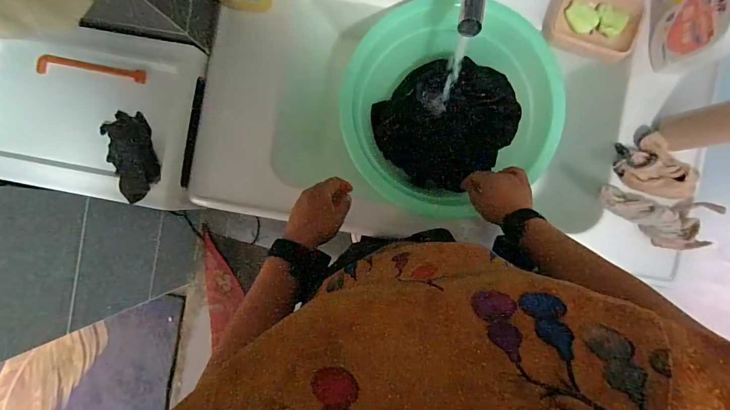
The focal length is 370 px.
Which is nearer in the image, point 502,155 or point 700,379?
point 700,379

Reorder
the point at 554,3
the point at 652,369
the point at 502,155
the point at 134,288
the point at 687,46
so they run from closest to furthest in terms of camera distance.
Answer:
the point at 652,369 < the point at 687,46 < the point at 554,3 < the point at 502,155 < the point at 134,288

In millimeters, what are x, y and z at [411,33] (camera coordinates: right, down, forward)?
(75, -275, 593)

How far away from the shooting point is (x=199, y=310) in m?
1.43

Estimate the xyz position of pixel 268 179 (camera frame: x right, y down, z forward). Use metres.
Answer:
(-0.183, -0.048, 0.700)

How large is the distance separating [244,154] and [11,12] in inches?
13.60

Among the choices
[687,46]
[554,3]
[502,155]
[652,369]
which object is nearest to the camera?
[652,369]

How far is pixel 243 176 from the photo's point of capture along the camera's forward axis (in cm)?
67.4

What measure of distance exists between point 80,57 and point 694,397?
77.5 centimetres

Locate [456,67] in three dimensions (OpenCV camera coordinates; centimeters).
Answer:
(13.5, -20.2, 54.5)

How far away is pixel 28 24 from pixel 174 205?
0.28 m

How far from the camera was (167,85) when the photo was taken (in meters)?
0.58

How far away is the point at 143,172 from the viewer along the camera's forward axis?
573 mm

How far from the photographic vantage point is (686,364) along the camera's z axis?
16.1 cm

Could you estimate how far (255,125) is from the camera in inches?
26.40

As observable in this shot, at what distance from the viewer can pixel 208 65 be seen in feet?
1.96

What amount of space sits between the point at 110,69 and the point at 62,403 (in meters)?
1.55

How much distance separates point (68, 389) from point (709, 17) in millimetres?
2085

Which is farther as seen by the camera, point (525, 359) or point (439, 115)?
point (439, 115)

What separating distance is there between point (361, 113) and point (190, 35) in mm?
283

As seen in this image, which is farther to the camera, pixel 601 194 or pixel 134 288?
pixel 134 288

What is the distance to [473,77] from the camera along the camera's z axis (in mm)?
629

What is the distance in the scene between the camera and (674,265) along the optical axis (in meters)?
0.57
